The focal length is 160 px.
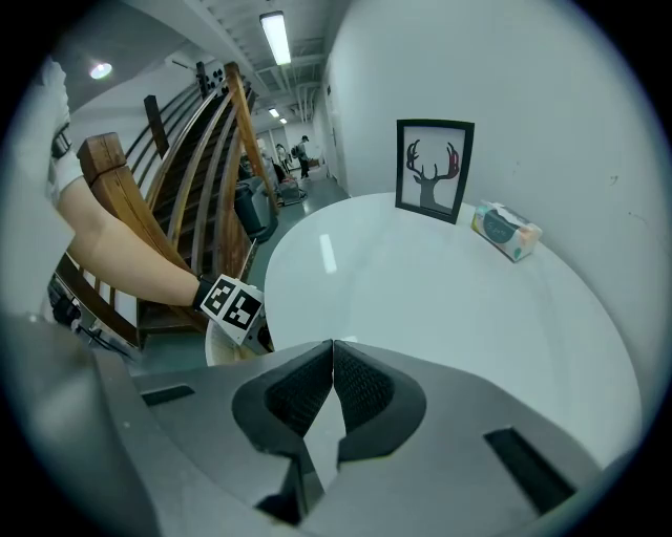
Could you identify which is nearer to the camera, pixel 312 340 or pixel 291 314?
pixel 312 340

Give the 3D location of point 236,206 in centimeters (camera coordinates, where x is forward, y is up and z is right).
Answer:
(146.9, 62.5, -105.1)

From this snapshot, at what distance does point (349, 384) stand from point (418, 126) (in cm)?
40.2

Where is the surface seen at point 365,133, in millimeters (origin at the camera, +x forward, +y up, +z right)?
(1103, 1115, 260)

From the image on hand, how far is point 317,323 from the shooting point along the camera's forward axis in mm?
187

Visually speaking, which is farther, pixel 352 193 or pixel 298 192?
pixel 298 192

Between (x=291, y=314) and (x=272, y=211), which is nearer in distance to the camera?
(x=291, y=314)

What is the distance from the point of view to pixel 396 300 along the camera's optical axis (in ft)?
0.633

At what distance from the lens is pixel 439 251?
243 mm

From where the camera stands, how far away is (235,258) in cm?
127.6

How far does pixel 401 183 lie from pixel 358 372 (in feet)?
1.257

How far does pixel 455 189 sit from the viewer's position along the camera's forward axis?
25.1cm

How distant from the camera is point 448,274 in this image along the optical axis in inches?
8.09

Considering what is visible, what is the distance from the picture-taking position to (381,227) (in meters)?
0.322

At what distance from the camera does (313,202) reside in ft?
8.685

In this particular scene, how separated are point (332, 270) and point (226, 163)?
1856 mm

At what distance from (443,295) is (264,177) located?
8.292 feet

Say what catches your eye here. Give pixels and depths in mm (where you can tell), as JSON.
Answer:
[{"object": "white table", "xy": [441, 304], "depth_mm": 175}, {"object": "tissue box", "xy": [506, 231]}]
